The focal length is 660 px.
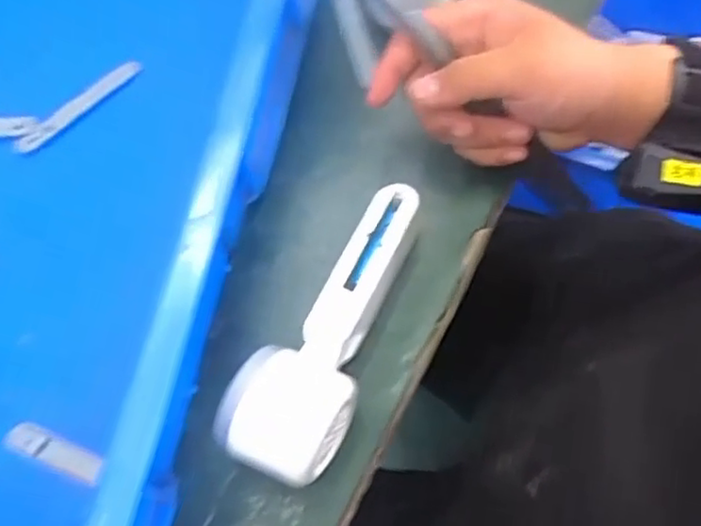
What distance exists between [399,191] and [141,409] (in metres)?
0.198

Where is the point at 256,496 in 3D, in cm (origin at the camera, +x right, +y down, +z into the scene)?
(-5.1, 12.9, 36.8)

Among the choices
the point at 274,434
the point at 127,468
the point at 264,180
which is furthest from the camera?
the point at 264,180

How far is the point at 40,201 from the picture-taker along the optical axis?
440 millimetres

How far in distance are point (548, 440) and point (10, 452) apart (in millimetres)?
305

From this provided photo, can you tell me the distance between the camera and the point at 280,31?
0.445 m

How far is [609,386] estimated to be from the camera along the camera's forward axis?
1.141ft

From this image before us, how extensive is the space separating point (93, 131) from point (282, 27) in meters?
0.145

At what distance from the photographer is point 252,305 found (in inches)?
16.28

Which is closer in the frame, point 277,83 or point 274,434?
point 274,434

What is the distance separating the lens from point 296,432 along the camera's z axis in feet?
1.120

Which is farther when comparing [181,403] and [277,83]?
[277,83]

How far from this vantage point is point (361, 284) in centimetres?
35.9

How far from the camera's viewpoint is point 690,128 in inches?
14.42

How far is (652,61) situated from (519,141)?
0.088m

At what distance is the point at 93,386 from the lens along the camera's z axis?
0.403 m

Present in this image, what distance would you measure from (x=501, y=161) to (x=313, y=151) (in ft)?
0.413

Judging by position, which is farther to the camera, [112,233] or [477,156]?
[112,233]

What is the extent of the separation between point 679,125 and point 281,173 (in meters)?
0.244

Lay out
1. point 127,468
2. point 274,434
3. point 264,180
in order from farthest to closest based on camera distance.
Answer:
point 264,180 > point 127,468 > point 274,434

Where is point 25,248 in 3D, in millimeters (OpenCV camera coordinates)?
(-205, -9, 432)

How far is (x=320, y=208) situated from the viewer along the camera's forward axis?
16.91 inches

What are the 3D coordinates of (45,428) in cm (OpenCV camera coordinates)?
(-17.4, 9.5, 39.0)
